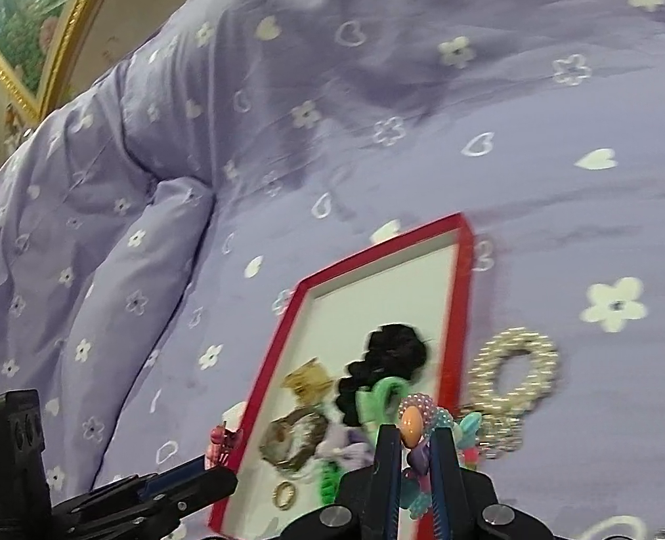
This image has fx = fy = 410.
How far away does the spot at pixel x=268, y=329 sit from the point where this was shot?
~18.9 inches
From the camera, how far is the spot at pixel x=331, y=283?
~17.5 inches
What's the depth of the spot at pixel x=308, y=75 in this frame?
~21.3 inches
What depth does the camera see the spot at pixel x=257, y=23 at?
~20.7 inches
How far off is the spot at pixel x=579, y=323 from the spot at pixel x=268, y=329?
~14.0 inches
